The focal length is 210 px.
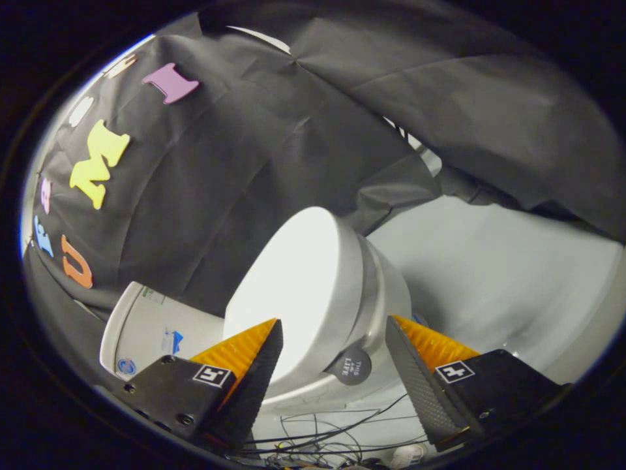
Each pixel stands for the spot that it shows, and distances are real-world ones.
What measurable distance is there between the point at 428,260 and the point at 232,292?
993mm

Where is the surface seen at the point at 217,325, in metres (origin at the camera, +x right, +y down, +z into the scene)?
(-0.301, 0.311, 0.538)

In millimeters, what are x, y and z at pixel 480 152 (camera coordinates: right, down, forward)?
(419, -249, 364)

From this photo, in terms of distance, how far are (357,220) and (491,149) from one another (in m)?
0.768

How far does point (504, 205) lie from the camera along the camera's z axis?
49.4 cm

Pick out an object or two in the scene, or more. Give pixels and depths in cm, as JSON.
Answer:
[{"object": "floor", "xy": [499, 273], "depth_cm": 40.8}]

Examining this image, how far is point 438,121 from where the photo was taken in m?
0.415

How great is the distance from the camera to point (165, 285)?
2.940ft

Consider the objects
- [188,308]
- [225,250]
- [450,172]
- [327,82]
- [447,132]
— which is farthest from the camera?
[225,250]

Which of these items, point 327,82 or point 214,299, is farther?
point 214,299

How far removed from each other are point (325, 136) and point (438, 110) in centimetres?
50.7

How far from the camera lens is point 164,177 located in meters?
0.699

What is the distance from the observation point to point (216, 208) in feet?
2.805

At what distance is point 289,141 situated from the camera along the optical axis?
798 mm

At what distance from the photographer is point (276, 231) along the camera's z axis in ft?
3.251

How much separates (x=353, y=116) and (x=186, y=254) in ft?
3.385

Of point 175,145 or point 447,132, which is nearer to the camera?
point 447,132

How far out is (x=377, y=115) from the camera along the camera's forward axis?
2.292ft
